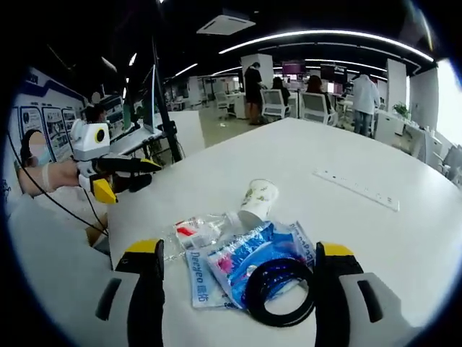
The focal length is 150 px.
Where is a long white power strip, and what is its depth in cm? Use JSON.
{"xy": [337, 177], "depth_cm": 38.5}
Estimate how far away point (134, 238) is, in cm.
27.8
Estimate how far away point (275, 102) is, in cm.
248.5
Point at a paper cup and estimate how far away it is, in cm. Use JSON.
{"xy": [262, 194], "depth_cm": 28.5}
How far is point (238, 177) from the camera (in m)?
0.448
